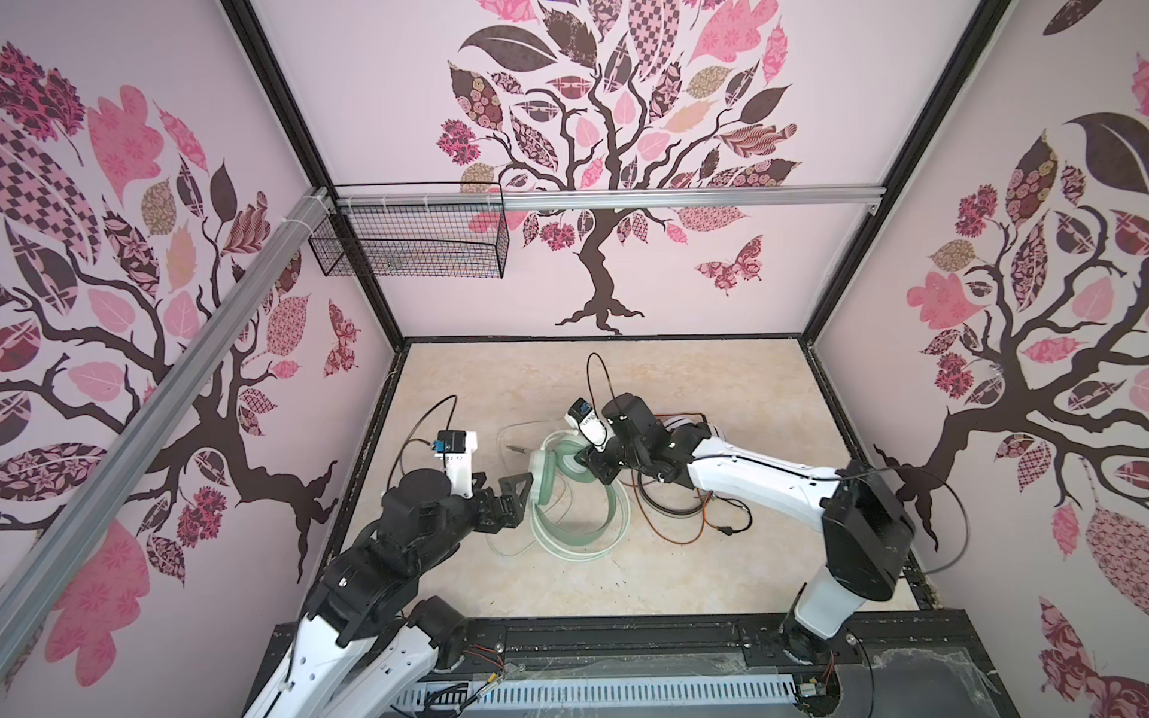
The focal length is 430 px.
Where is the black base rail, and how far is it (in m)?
(950, 675), 0.733 m
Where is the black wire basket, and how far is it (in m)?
(412, 230), 0.958 m
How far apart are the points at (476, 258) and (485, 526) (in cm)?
52.1
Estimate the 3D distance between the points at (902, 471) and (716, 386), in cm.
43.7
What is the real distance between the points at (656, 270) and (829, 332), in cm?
52.6
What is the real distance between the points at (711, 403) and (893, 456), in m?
0.406
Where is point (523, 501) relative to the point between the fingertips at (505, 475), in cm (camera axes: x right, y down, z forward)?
3.6, 2.3, -6.2
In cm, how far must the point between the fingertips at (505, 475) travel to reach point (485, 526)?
10.6
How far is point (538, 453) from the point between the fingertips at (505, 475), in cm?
11.8
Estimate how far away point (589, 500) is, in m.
0.922
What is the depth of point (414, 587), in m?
0.478
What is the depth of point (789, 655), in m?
0.735
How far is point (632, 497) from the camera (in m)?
0.936
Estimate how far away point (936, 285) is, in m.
0.831
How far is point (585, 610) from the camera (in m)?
0.798
